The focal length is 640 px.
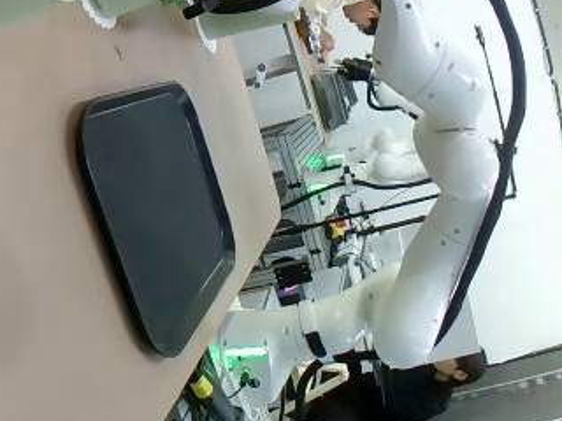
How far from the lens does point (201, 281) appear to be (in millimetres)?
755

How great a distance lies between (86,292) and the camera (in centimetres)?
50.4

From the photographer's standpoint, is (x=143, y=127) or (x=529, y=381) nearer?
(x=143, y=127)

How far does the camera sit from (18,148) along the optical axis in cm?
45.3

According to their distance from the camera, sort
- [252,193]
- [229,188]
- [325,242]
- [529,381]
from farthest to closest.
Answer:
[529,381] > [325,242] > [252,193] > [229,188]

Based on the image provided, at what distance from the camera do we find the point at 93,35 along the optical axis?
621 mm

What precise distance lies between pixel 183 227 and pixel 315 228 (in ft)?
7.462

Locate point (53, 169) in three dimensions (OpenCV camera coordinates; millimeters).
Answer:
(-185, -35, 497)

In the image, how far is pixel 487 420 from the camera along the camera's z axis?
421.2cm

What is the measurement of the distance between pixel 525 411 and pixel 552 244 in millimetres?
1252

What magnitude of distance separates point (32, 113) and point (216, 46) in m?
0.634

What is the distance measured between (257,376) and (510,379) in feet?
12.483

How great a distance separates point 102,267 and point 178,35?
0.468 meters

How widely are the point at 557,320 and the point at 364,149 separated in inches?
79.88

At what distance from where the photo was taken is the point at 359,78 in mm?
2803

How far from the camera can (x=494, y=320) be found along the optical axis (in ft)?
13.215

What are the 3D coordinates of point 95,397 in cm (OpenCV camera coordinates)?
(-14.7, 14.9, 47.9)

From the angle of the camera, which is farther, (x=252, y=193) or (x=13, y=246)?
(x=252, y=193)

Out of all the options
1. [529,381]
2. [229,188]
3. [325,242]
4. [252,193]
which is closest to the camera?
[229,188]

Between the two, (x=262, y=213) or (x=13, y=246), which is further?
(x=262, y=213)

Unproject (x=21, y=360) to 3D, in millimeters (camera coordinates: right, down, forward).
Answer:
(-176, 102, 400)

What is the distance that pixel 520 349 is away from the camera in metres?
4.094

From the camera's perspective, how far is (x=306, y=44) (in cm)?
250.4
